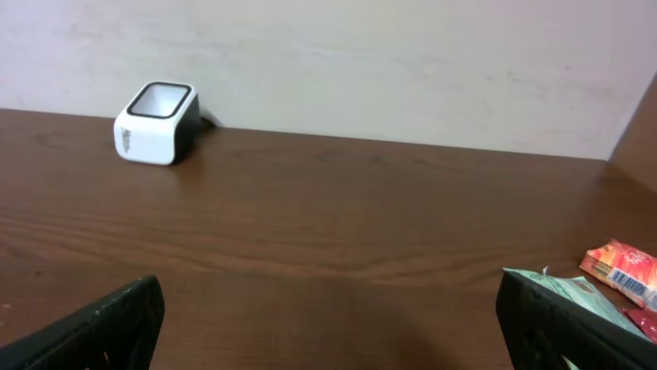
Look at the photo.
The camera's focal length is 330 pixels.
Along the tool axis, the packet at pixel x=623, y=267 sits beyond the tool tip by 20.0 cm.
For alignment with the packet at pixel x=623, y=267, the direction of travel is right.
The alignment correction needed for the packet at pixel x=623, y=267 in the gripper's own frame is 30.2 cm right and 14.6 cm down.
